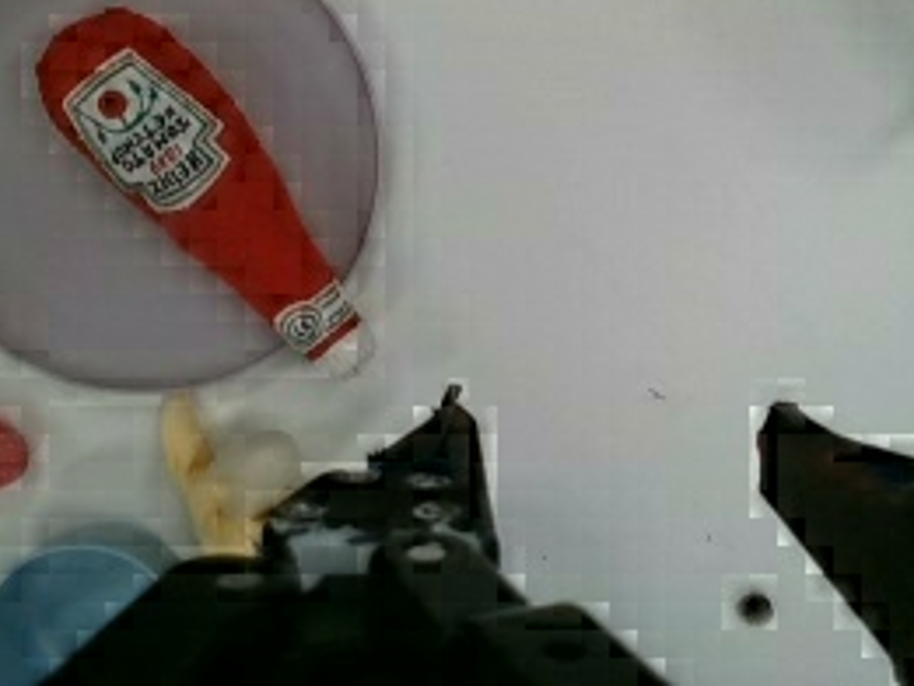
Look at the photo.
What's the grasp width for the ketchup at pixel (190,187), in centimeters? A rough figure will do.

6

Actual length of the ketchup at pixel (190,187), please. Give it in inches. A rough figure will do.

8

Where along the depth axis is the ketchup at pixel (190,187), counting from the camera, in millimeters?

519

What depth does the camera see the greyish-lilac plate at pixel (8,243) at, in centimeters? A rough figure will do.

54

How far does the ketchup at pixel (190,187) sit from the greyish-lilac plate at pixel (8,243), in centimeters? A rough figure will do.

10

